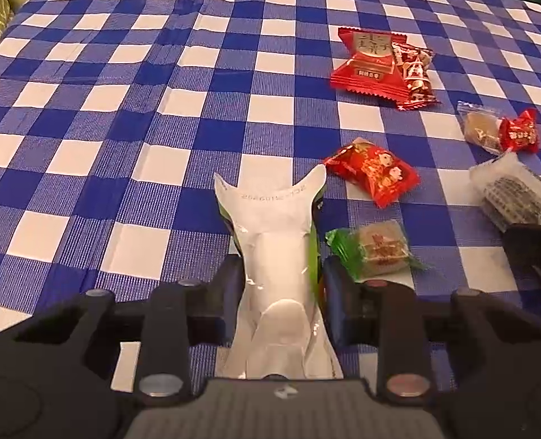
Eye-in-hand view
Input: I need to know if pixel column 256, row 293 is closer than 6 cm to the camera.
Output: no
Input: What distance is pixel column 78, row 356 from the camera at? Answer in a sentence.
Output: The z-distance from the camera to pixel column 78, row 356 is 7 cm.
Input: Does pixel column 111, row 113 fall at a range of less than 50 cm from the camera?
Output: yes
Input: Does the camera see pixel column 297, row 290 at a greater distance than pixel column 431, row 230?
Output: no
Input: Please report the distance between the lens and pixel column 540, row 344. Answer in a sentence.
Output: Seen from the camera, pixel column 540, row 344 lies at a depth of 7 cm.
